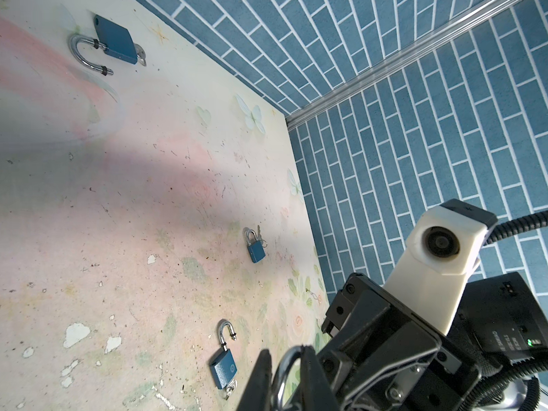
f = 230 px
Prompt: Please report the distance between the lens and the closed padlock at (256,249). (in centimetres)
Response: It's 47.2 centimetres away.

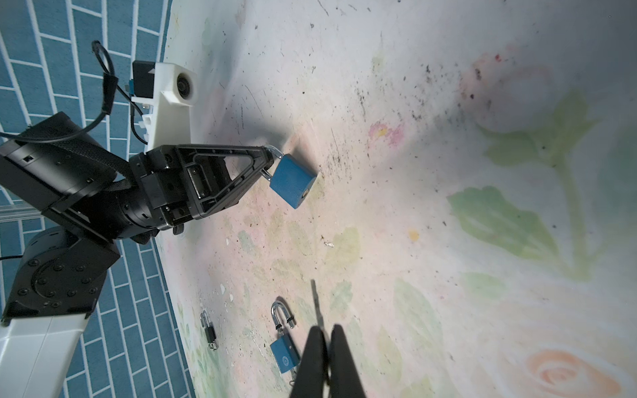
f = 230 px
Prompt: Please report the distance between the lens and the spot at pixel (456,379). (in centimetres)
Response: It's 14.4 centimetres away.

